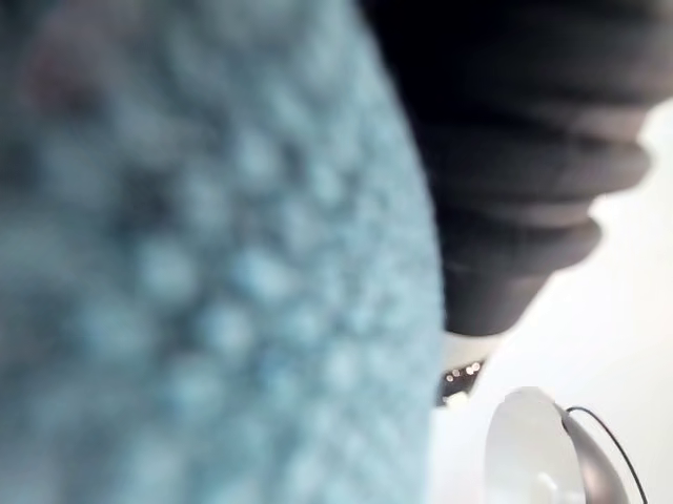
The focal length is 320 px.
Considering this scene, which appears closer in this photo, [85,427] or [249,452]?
[85,427]

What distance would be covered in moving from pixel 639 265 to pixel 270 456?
2.626 feet

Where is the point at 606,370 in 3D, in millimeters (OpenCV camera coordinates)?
(525, 218, 635)

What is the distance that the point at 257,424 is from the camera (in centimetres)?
8.3

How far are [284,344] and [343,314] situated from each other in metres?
0.013

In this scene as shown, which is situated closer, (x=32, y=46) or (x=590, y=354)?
(x=32, y=46)

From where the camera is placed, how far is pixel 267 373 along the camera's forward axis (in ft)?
0.221

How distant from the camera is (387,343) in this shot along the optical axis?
0.088m

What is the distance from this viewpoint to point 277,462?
7.8 centimetres

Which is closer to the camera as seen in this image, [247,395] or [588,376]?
[247,395]

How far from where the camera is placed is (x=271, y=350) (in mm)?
62

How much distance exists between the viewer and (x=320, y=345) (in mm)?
65

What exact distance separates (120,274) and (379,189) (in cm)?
4.6

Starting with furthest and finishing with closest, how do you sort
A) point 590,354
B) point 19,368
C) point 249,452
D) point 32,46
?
point 590,354, point 249,452, point 19,368, point 32,46

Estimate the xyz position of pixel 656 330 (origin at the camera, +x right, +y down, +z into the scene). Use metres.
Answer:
(0.625, 0.138, 0.630)

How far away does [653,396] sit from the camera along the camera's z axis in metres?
0.640

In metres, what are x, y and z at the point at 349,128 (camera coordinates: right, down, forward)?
(0.001, -0.024, 0.058)

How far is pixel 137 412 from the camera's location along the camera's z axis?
64 mm

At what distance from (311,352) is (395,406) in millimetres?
47

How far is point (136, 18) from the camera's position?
0.037 m

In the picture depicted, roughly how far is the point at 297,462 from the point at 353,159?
0.065 meters

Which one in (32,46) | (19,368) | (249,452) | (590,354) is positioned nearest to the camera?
(32,46)
